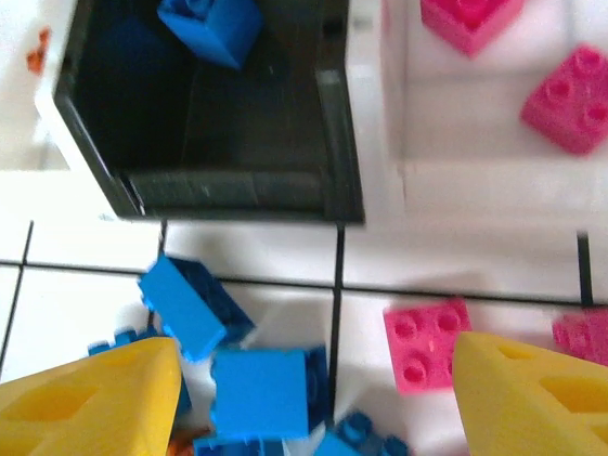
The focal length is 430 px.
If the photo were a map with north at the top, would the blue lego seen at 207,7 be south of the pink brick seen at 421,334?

No

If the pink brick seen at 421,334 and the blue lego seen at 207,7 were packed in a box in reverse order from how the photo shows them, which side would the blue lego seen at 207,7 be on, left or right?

Right

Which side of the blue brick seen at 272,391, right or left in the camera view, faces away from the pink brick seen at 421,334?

Left

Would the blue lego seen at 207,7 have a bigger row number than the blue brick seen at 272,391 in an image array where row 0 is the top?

No

